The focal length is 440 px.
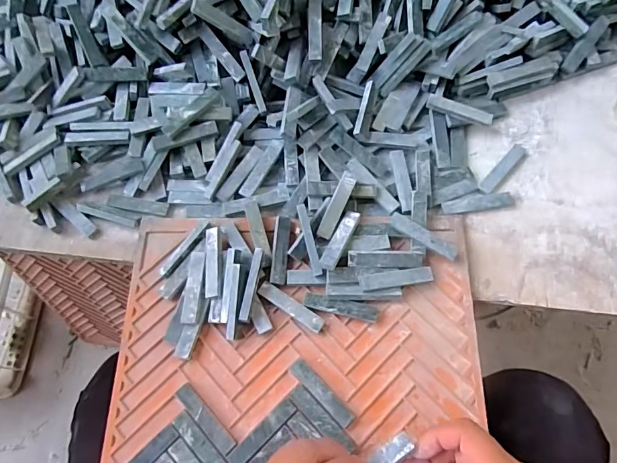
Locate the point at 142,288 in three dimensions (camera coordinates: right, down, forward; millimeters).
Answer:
(-148, 51, 393)

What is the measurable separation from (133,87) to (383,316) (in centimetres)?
32.6

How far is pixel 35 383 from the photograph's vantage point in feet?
2.553

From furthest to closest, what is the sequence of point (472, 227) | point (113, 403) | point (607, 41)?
point (607, 41), point (472, 227), point (113, 403)

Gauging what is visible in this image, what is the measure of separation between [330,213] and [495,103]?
200 mm

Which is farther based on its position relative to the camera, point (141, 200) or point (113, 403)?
point (141, 200)

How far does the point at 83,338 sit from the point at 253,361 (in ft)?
1.841

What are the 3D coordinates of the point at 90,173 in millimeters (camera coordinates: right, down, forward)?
(-212, -56, 428)

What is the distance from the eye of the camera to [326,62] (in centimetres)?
43.3

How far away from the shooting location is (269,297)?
37.9cm

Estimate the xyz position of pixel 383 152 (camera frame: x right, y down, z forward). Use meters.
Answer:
(0.072, -0.075, 0.426)

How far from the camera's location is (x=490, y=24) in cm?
42.7

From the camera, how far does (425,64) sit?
42.4cm

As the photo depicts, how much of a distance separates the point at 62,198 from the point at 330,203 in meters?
0.254

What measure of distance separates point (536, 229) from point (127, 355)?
1.219ft

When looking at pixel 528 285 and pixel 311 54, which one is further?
pixel 311 54

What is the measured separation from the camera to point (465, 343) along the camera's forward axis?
0.360m

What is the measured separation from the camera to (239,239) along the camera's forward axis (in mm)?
401

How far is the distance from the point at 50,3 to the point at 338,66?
0.298m

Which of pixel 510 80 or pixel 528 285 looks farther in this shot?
pixel 510 80

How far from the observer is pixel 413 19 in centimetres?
42.8

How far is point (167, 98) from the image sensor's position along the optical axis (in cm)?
43.1

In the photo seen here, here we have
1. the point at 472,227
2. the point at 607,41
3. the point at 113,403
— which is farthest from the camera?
the point at 607,41
